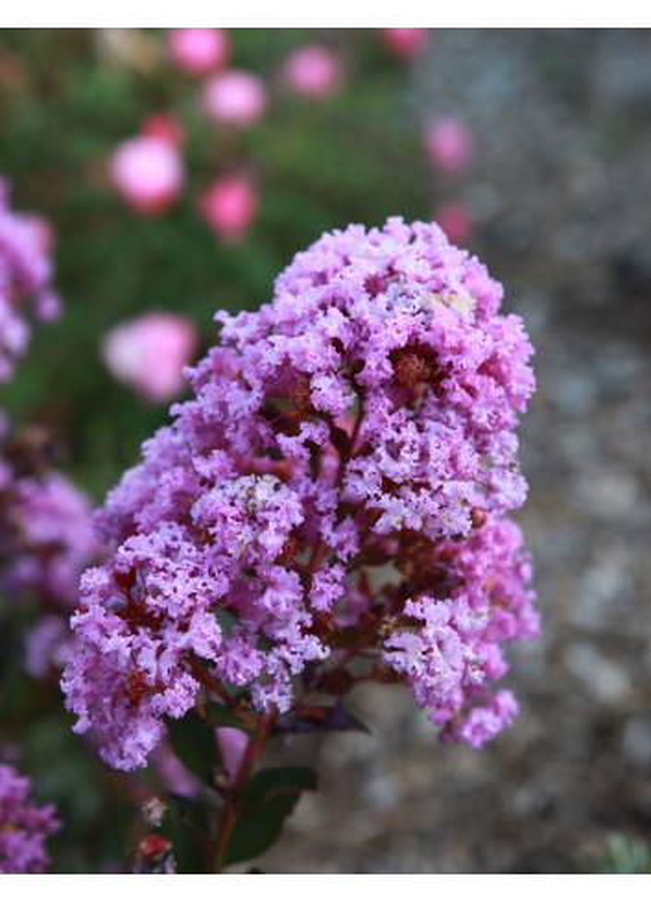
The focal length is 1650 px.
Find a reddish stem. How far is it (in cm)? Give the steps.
Position in the image: (238, 790)
Opposite edges: (209, 871), (272, 711)
Span in the image = √((272 - 209)² + (871 - 711)²) = 172 px
True span ≈ 5.0 cm
Distance from the camera = focal length × true span / span in the image = 1650 × 5.0 / 172 = 48.0 cm
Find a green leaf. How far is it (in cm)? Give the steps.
Position in the image: (266, 810)
Opposite edges: (227, 864), (297, 768)
Span in the image = √((297 - 227)² + (864 - 768)²) = 119 px
True span ≈ 3.5 cm
Distance from the camera = focal length × true span / span in the image = 1650 × 3.5 / 119 = 48.5 cm
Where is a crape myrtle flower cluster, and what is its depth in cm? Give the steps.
Position in the image: (321, 506)
Opposite edges: (130, 768), (487, 277)
Span in the image = √((487 - 130)² + (768 - 277)²) = 607 px
True span ≈ 15.8 cm
Distance from the camera = focal length × true span / span in the image = 1650 × 15.8 / 607 = 42.9 cm
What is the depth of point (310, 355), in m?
0.419
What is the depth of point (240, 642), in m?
0.423
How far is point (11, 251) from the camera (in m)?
0.611
